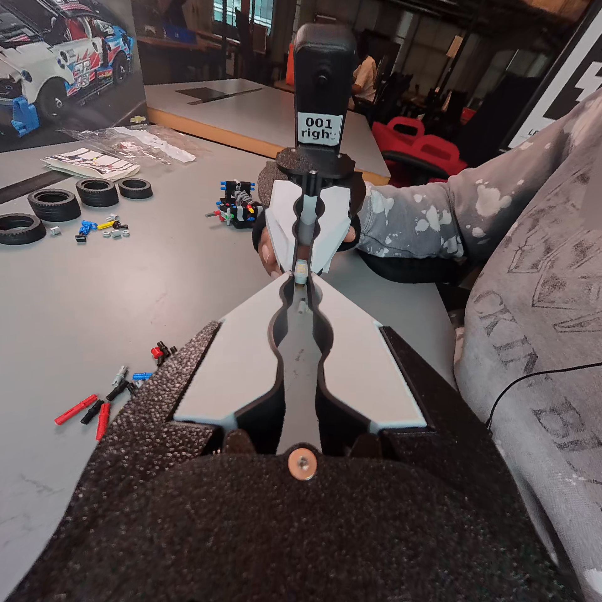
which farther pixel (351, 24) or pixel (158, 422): pixel (351, 24)
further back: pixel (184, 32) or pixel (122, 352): pixel (184, 32)
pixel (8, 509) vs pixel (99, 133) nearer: pixel (8, 509)
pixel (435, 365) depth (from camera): 28 centimetres
